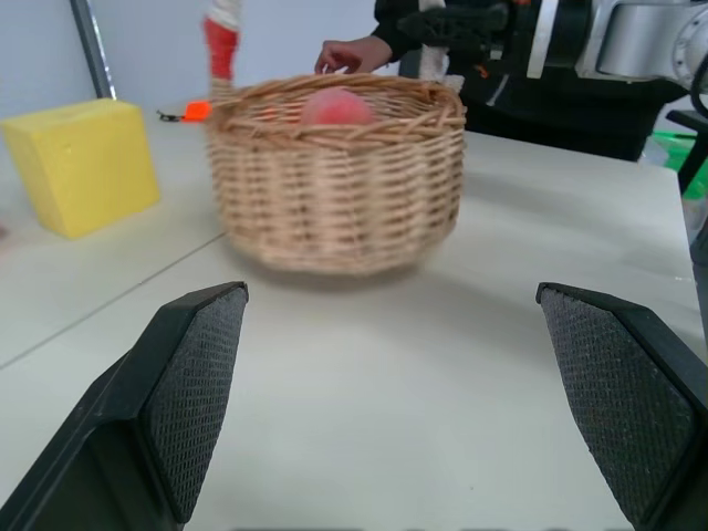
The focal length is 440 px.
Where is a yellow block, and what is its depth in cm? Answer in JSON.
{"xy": [80, 155], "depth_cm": 37.6}
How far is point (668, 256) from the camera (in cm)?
40.9
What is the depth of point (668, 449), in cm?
6.1
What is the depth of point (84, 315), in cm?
29.7
